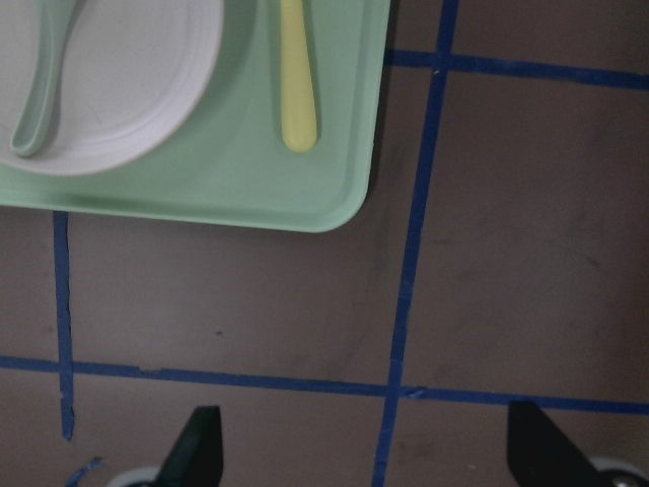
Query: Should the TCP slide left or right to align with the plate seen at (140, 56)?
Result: Going by the photo, left.
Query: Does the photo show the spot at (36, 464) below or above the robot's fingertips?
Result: In the photo, the spot at (36, 464) is below the robot's fingertips.
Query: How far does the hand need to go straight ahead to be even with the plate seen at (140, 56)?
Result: Looks like 0.145 m.
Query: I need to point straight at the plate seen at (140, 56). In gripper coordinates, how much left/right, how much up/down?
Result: Move 0.128 m to the left and 0.160 m up.
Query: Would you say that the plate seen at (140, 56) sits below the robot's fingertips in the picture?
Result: No.
